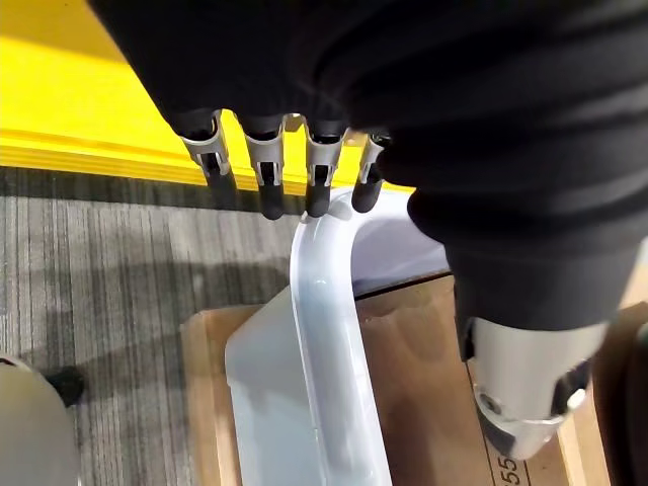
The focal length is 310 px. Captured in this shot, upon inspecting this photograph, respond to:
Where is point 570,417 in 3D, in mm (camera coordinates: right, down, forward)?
(107, 73, 136)

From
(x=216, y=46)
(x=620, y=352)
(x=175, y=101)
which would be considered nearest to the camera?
(x=216, y=46)

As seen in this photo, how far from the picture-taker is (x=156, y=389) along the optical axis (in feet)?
1.601

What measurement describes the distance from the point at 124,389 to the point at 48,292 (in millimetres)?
184

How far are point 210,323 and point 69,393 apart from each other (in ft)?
0.647

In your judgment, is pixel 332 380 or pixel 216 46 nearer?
pixel 216 46

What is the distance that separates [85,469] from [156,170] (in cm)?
43.0

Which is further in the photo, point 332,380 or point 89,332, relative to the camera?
point 89,332

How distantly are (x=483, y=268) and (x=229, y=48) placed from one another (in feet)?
0.232

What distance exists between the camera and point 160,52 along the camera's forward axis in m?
0.070

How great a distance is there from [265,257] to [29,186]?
0.383 metres

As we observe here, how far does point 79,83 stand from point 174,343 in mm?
384

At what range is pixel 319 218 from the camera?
161mm

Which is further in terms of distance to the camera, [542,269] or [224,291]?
[224,291]

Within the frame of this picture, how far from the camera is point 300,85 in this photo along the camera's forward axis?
2.94 inches

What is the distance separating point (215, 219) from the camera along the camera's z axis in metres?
0.602

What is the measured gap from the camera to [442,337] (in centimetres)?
18.1

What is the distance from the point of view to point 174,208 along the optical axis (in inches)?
22.48

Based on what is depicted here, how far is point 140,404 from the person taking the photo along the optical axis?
474mm

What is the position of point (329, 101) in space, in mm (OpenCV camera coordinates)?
(0, -37, 76)

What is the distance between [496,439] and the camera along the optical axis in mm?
89

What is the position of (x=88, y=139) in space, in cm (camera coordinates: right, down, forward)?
(-28.3, -13.5, 36.4)

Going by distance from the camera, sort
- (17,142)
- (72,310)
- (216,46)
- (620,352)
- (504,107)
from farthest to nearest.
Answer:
(72,310)
(17,142)
(620,352)
(216,46)
(504,107)
